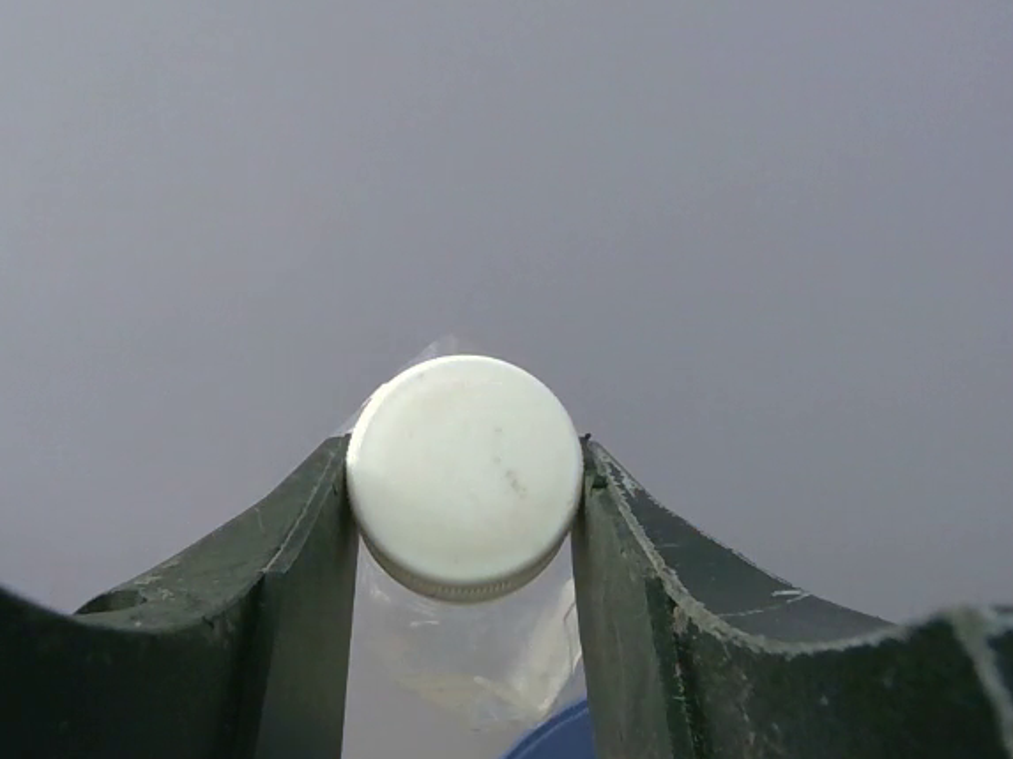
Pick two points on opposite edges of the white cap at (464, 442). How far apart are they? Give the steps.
Actual span ≈ 4.2 cm
Endpoints: (464, 356), (464, 600)
Span in the image = 600 - 356 = 244 px
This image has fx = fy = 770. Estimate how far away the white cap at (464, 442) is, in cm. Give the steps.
Distance from the camera = focal length * actual span / span in the image = 770 * 4.2 / 244 = 13.3 cm
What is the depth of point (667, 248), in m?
0.577
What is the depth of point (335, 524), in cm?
11.2
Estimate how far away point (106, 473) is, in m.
0.683
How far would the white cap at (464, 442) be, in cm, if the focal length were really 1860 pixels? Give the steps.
Distance from the camera = focal length * actual span / span in the image = 1860 * 4.2 / 244 = 32.0 cm
